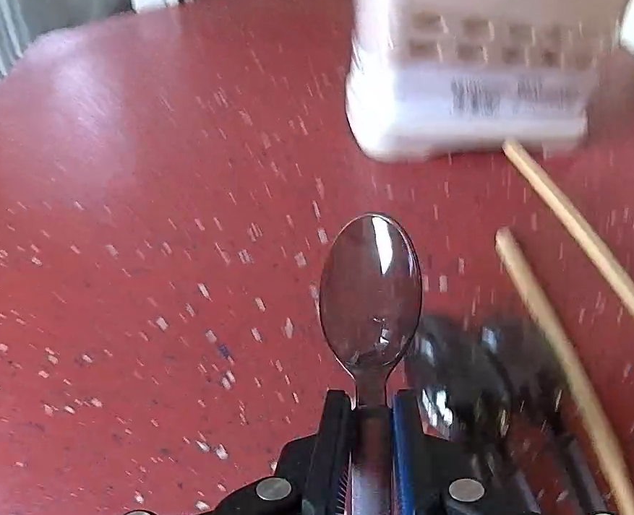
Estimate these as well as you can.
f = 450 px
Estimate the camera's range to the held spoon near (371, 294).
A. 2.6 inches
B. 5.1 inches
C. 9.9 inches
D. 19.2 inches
B

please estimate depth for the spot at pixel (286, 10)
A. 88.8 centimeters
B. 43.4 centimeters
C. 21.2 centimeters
B

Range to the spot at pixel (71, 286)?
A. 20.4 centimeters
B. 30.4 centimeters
A

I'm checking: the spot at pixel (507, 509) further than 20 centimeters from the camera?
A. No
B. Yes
A

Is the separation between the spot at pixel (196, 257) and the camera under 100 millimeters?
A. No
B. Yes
A

